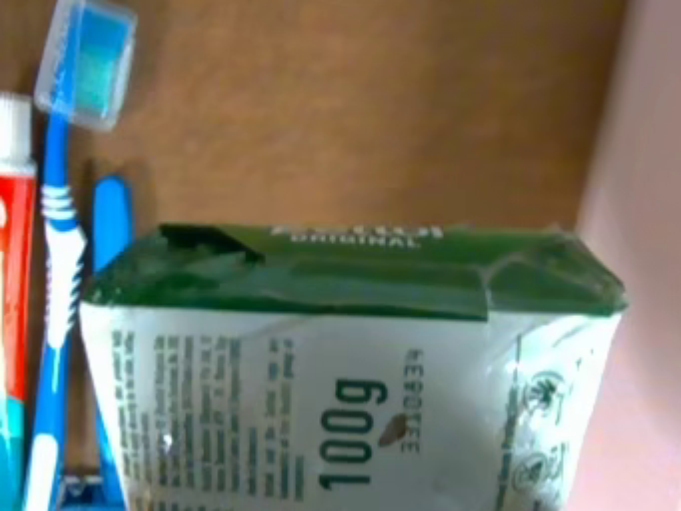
The spot at 516,106 has a depth from the camera of 0.224 m.
The spot at 558,20 has a depth from the camera of 0.222 m.
The spot at 114,144 has a depth from the camera of 0.215 m.
The spot at 304,14 has a depth from the camera of 0.216 m.
The spot at 626,390 has a depth from the camera of 0.183 m.
The spot at 104,66 has a depth from the camera of 0.203 m.
